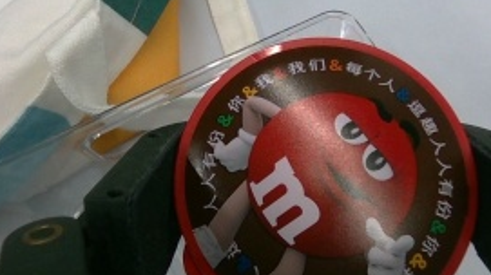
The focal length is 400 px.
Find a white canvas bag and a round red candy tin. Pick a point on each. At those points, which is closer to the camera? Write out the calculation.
White canvas bag: pixel (2, 42), depth ≈ 16.5 cm
Round red candy tin: pixel (325, 187), depth ≈ 8.1 cm
Comparison: 8.1 < 16.5
Closer to the camera: round red candy tin
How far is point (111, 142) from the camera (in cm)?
20.3
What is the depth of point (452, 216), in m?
0.080
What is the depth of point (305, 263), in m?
0.078
